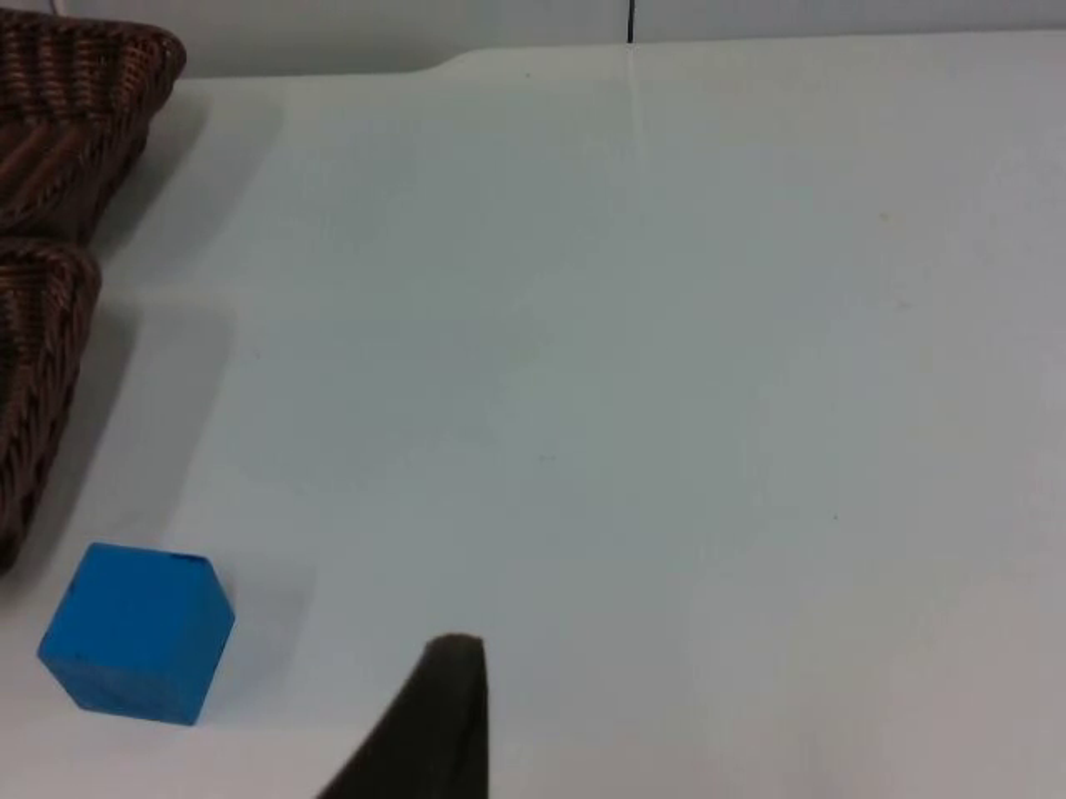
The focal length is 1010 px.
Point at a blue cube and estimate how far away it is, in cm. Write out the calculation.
Position in the image: (142, 623)
Opposite edges: (107, 712), (167, 553)
Size in pixels = sqrt((167 - 107)^2 + (712 - 553)^2) = 170 px
True size ≈ 6.7 cm
Depth = focal length * true size / size in pixels = 1010 * 6.7 / 170 = 39.8 cm
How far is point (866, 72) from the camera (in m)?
0.694
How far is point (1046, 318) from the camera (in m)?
0.540
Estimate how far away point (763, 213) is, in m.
0.601
